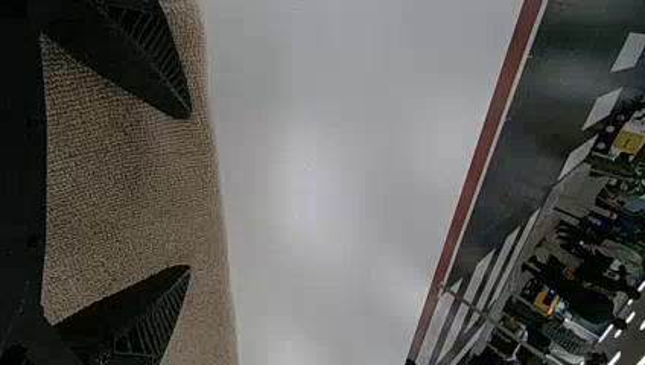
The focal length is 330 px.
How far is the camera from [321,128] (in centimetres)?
24.6

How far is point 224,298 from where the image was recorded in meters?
0.24

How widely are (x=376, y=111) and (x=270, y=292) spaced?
0.598 ft

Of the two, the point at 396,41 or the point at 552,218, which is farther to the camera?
the point at 552,218

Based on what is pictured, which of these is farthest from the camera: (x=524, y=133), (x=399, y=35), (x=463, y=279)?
(x=463, y=279)

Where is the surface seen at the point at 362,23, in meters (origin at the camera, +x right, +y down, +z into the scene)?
(0.028, -0.110, 0.229)

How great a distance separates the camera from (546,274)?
597.3cm

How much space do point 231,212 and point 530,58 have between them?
306.6cm

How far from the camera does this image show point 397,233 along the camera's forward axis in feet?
1.34

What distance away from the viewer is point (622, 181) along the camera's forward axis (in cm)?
663.9

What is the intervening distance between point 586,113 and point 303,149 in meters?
6.10

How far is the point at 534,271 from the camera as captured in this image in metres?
6.13

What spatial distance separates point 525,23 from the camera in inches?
88.96

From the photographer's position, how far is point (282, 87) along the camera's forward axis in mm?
208

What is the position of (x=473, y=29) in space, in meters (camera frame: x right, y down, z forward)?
(0.152, -0.152, 0.329)

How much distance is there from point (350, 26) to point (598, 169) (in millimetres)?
8729

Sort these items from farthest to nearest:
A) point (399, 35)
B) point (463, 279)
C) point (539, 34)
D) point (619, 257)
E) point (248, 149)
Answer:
1. point (619, 257)
2. point (463, 279)
3. point (539, 34)
4. point (399, 35)
5. point (248, 149)

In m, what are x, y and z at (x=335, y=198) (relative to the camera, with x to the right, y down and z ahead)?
(0.011, 0.016, 0.295)

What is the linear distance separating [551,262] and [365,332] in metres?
7.07

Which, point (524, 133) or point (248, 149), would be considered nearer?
point (248, 149)

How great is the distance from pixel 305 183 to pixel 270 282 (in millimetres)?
94

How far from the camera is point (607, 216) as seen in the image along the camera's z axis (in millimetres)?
6091
